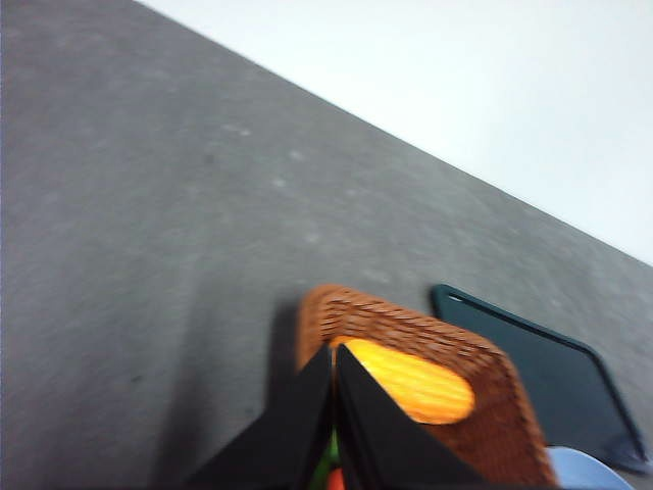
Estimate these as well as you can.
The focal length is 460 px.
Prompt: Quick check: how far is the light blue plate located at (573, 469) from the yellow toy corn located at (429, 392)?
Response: 20.4 centimeters

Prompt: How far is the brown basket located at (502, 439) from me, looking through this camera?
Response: 35.4 centimeters

